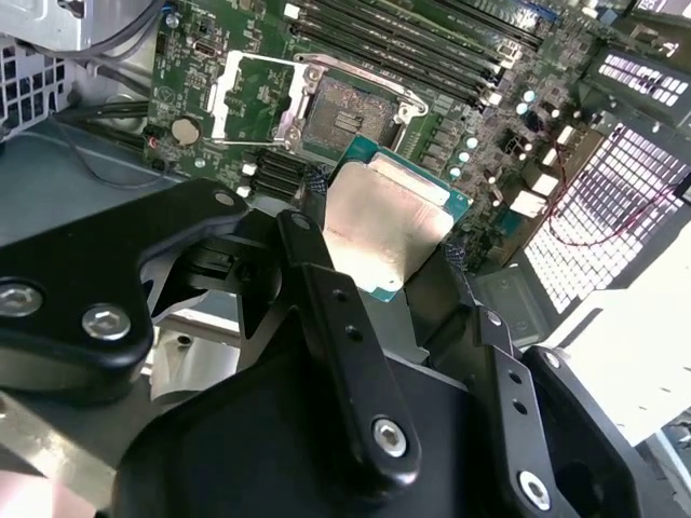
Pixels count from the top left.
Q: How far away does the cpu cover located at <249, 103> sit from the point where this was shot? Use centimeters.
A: 31.4 cm
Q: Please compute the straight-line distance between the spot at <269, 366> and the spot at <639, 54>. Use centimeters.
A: 28.5 cm
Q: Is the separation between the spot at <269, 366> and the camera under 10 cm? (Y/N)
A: Y
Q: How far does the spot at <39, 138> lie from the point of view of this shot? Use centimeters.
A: 32.1 cm
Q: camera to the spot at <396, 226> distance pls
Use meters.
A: 0.144 m
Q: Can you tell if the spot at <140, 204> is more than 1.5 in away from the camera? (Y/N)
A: Y
